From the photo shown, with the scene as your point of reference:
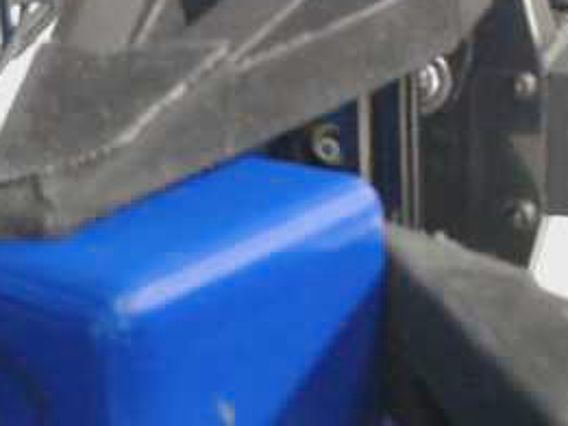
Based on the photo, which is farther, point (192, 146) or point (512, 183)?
point (512, 183)

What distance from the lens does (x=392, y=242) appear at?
148 millimetres

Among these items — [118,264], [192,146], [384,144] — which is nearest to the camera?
[118,264]

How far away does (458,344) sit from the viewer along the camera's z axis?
0.121 meters

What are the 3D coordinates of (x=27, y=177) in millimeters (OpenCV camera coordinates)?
(-24, -3, 132)

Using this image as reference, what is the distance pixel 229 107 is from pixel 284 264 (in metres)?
0.025

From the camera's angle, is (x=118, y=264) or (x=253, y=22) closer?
(x=118, y=264)

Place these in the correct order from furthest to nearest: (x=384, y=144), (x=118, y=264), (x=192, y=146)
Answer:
1. (x=384, y=144)
2. (x=192, y=146)
3. (x=118, y=264)

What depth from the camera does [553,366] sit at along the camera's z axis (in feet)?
0.357

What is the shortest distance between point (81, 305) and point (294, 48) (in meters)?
0.050

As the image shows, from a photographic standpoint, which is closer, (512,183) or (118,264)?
(118,264)

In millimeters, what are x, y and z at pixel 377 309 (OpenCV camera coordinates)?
(9, 10, 142)

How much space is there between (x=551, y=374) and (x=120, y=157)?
5.0 cm

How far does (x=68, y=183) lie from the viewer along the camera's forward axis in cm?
13.3

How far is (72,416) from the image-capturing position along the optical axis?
12.4cm

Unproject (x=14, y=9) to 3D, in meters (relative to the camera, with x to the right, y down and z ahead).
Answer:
(-0.111, -0.084, 0.578)

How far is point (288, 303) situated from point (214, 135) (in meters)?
0.024

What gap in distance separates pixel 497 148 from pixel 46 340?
12.8 cm

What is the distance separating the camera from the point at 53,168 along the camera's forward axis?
0.133 m

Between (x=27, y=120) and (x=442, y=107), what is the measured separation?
0.108 meters

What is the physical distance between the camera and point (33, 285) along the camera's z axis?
12.4cm

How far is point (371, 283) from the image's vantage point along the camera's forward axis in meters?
0.141

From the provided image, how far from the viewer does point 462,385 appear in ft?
0.390
